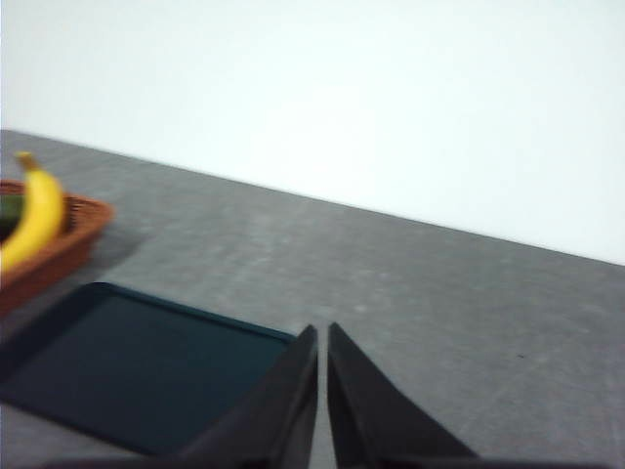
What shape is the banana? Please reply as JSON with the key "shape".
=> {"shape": "curved"}
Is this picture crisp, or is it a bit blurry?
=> It is a bit blurry, with soft edges on the objects.
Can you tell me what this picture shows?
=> A flat dark tray sits on a grey surface beside a reddish-brown container holding a yellow banana and something dark green, with a plain white background behind and dark gripper fingers at the bottom edge.
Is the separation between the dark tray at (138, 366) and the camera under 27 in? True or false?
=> True
